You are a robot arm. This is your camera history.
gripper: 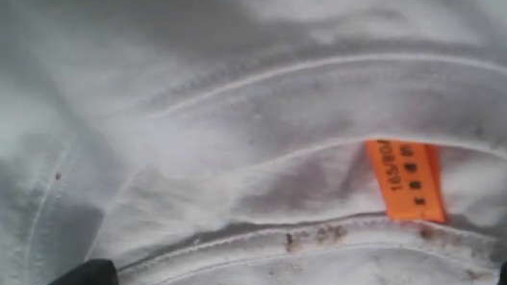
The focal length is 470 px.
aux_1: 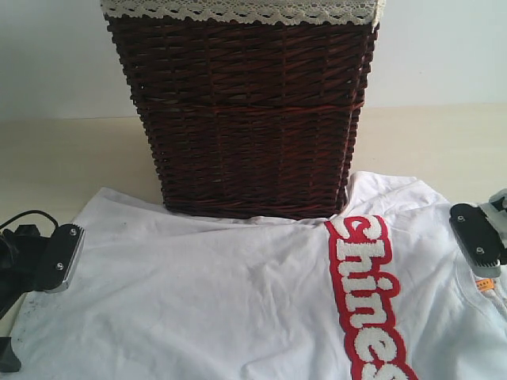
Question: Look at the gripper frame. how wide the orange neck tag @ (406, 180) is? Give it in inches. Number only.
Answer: 0.6

